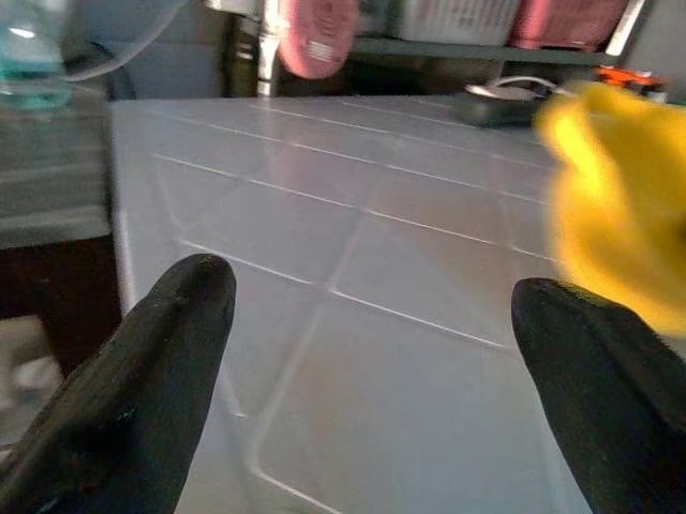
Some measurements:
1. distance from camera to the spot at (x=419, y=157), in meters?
0.446 meters
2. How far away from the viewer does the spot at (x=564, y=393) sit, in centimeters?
7.9 centimeters
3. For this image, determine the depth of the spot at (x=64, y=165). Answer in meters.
0.354 meters
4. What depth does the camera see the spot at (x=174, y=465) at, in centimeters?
6.9 centimeters
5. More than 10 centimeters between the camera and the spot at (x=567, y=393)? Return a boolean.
False
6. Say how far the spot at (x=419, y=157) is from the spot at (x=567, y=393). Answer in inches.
15.4 inches
